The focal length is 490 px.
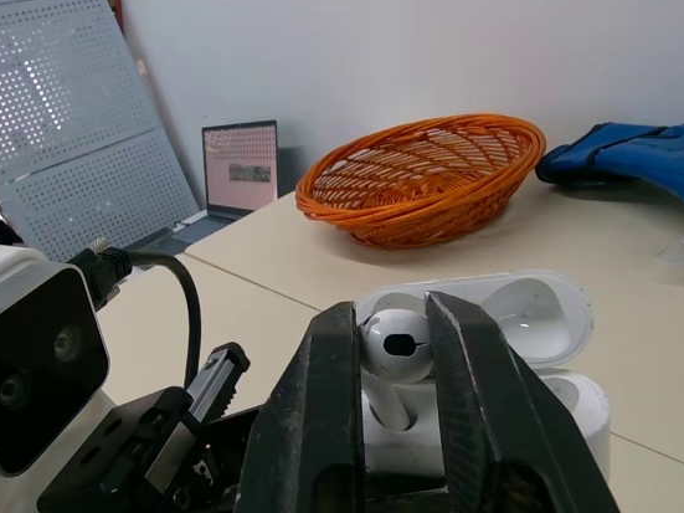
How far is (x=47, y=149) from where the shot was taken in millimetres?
1278

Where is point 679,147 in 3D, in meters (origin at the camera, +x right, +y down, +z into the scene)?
(0.305, -0.099, 0.425)

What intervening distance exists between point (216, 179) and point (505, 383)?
111.5 centimetres

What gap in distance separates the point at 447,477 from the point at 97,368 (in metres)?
0.10

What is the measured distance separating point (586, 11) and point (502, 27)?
10.3 cm

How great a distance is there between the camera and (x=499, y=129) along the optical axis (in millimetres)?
593

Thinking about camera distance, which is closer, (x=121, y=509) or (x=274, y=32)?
(x=121, y=509)

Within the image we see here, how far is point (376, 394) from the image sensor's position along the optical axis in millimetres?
99

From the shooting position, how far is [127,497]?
12.0cm

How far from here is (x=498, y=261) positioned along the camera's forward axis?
0.46m

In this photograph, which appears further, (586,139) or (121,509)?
(586,139)

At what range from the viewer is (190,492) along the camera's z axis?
0.460 ft

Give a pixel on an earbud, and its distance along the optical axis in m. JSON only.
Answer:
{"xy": [396, 343], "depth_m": 0.090}

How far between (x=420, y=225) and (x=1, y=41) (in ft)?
4.04

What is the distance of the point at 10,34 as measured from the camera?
118.2 cm

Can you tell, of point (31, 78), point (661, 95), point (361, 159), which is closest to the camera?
point (661, 95)

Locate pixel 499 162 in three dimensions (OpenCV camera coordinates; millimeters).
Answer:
(193, -115, 586)

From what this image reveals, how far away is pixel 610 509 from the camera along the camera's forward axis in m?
0.05
